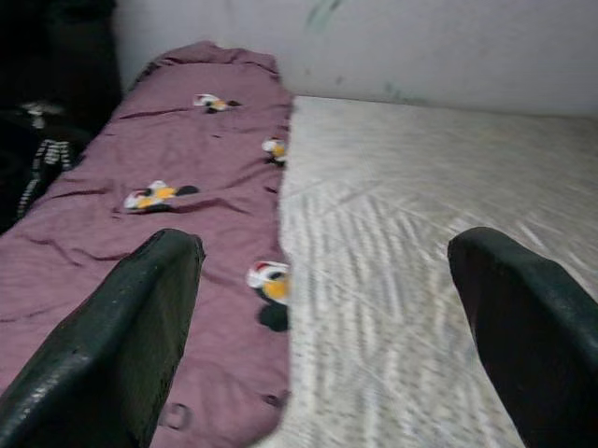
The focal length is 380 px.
From where the picture was taken, pixel column 230, row 360 is about 48 cm away.
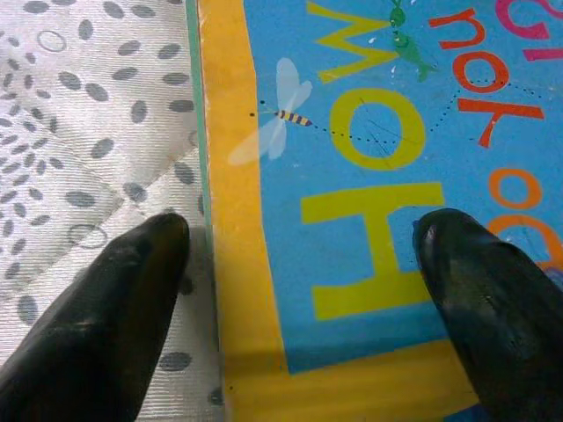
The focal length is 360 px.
From where the picture was taken, pixel column 133, row 100 is about 12 cm away.
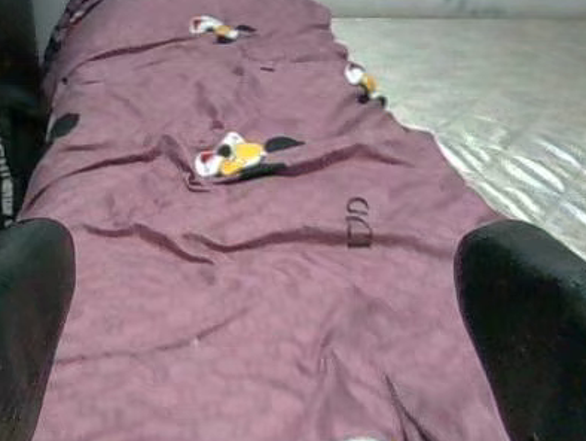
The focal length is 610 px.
From where the picture was taken, pixel column 256, row 257 is about 57 cm away.
